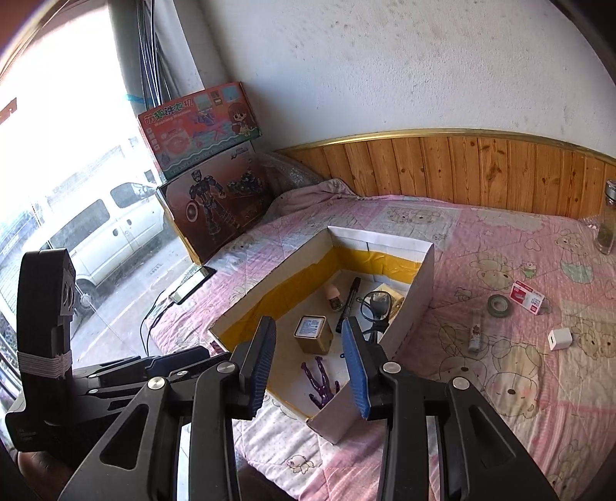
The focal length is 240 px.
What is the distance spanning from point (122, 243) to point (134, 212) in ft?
1.996

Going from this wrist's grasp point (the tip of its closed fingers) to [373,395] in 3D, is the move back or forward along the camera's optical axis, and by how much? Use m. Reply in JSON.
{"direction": "back", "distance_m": 0.059}

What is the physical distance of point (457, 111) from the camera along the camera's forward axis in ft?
1.494

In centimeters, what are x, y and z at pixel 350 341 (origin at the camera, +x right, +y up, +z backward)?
(1.9, -3.6, -10.2)

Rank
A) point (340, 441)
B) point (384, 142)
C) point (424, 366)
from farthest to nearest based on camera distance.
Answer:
point (384, 142) → point (424, 366) → point (340, 441)

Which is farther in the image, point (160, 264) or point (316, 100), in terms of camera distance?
point (160, 264)

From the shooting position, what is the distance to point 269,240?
2.583 feet

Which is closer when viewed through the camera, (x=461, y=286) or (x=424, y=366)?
(x=424, y=366)

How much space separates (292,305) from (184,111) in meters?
0.806

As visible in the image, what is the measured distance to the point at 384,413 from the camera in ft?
0.215

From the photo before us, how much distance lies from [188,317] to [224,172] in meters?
0.558

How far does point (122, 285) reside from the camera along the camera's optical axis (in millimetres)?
3104

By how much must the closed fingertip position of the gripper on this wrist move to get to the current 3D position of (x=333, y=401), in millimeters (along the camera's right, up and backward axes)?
(23, -95, -65)

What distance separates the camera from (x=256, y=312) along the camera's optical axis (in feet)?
1.284

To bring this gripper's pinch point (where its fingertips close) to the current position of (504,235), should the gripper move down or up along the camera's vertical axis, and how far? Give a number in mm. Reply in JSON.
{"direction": "up", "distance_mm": 100}

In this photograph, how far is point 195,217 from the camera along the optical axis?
769mm

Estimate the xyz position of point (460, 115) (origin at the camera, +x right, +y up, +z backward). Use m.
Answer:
(0.418, 0.401, -0.456)

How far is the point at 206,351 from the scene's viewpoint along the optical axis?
0.606 ft

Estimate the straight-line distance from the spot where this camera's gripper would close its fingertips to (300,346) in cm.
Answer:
29.8

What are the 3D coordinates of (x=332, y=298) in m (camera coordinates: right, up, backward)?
(0.045, -0.069, -0.434)

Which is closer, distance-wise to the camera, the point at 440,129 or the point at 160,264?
the point at 440,129

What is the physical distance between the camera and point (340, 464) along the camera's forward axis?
8.42 inches

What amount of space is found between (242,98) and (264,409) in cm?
109.2

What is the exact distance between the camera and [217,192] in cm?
82.4

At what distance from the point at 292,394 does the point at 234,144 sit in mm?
906

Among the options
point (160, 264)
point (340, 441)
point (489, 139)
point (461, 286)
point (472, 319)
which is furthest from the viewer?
point (160, 264)

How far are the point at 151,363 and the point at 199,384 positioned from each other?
0.410 feet
